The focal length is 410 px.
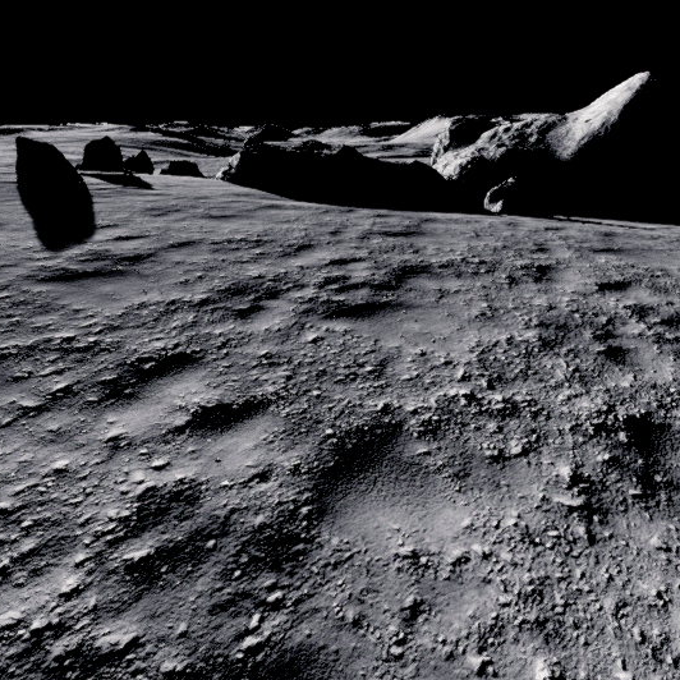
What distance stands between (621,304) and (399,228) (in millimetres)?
4979

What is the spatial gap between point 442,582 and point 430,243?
6784 millimetres

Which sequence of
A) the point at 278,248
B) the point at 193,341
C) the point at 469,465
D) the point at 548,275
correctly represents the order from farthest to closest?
the point at 278,248 > the point at 548,275 > the point at 193,341 > the point at 469,465

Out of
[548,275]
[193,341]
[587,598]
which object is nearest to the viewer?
[587,598]

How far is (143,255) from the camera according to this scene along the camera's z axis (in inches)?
270

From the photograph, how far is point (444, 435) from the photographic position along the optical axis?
312 centimetres

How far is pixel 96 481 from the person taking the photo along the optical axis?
2.74 metres

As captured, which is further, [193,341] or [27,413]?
[193,341]

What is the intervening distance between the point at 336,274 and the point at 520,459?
410 cm

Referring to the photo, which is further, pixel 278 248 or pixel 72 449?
pixel 278 248

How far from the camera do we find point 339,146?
17743mm

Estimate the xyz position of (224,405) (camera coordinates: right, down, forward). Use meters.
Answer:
(-0.95, 0.54, 3.43)

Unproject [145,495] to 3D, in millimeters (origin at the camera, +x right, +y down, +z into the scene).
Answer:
(-1223, 974, 2639)

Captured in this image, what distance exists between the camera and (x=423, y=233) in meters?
8.77

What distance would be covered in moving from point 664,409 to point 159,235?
26.4 ft

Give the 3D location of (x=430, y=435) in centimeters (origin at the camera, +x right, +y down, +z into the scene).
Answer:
(69, 72, 312)

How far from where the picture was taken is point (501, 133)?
20963mm

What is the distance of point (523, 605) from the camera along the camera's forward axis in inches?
79.8

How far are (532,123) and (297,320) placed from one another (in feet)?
69.9

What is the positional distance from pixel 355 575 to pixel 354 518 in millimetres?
352

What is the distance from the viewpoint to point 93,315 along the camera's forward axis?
493 centimetres

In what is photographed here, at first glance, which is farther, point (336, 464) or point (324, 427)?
point (324, 427)

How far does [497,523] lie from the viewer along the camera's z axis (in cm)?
244
